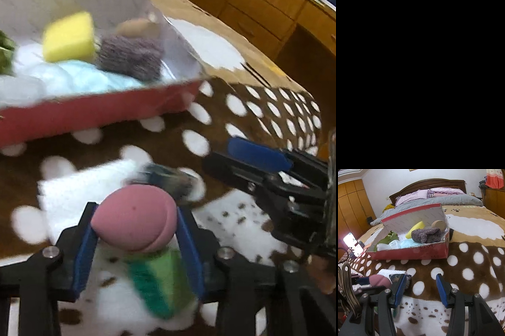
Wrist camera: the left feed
The distance separating the yellow sponge near (70, 36) and the pink egg-shaped sponge near (134, 218) is roughly 196 millimetres.
Between the yellow sponge near (70, 36) and the pink egg-shaped sponge near (134, 218), the nearer to the camera turns out to be the pink egg-shaped sponge.
